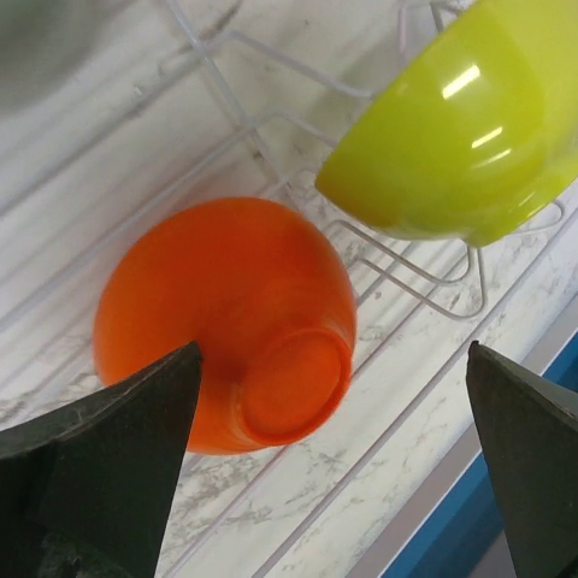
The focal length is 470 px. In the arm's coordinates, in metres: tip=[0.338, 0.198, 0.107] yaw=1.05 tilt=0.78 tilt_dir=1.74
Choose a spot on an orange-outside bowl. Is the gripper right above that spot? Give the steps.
Orange-outside bowl: pixel (236, 276)
Spot straight below the gripper: (305, 338)
Offset right in the image ≈ -0.016 m
Offset up in the image ≈ 0.021 m
Image right, in the arm's axes = (cos(yaw), sin(yaw)) = (cos(1.05), sin(1.05)) = (0.498, 0.867)
Image up, in the arm's axes = (-sin(yaw), cos(yaw)) = (-0.867, 0.498)
Move = offset right × image right + offset up × image up = -0.016 × (0.498, 0.867) + 0.021 × (-0.867, 0.498) = (-0.026, -0.003) m
Goal = tip + move = (0.338, 0.198) + (-0.026, -0.003) = (0.312, 0.195) m
Distance to move = √((-0.026)² + (-0.003)²) = 0.026 m
Lined up (within 0.02 m)? 0.026 ≥ 0.02, so no
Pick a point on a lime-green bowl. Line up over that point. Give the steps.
Lime-green bowl: pixel (466, 145)
Spot straight below the gripper: (305, 338)
Offset right in the image ≈ 0.040 m
Offset up in the image ≈ 0.063 m
Image right, in the arm's axes = (cos(yaw), sin(yaw)) = (cos(1.05), sin(1.05)) = (0.498, 0.867)
Image up, in the arm's axes = (-sin(yaw), cos(yaw)) = (-0.867, 0.498)
Move = offset right × image right + offset up × image up = 0.040 × (0.498, 0.867) + 0.063 × (-0.867, 0.498) = (-0.035, 0.066) m
Goal = tip + move = (0.338, 0.198) + (-0.035, 0.066) = (0.303, 0.264) m
Distance to move = √((-0.035)² + 0.066²) = 0.075 m
Lined up before the move (within 0.02 m)? 0.075 ≥ 0.02, so no
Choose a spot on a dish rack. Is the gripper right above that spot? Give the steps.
Dish rack: pixel (11, 379)
Spot straight below the gripper: (305, 338)
Offset right in the image ≈ -0.085 m
Offset up in the image ≈ -0.027 m
Image right, in the arm's axes = (cos(yaw), sin(yaw)) = (cos(1.05), sin(1.05)) = (0.498, 0.867)
Image up, in the arm's axes = (-sin(yaw), cos(yaw)) = (-0.867, 0.498)
Move = offset right × image right + offset up × image up = -0.085 × (0.498, 0.867) + (-0.027) × (-0.867, 0.498) = (-0.019, -0.087) m
Goal = tip + move = (0.338, 0.198) + (-0.019, -0.087) = (0.319, 0.111) m
Distance to move = √((-0.019)² + (-0.087)²) = 0.089 m
Lined up (within 0.02 m)? 0.089 ≥ 0.02, so no
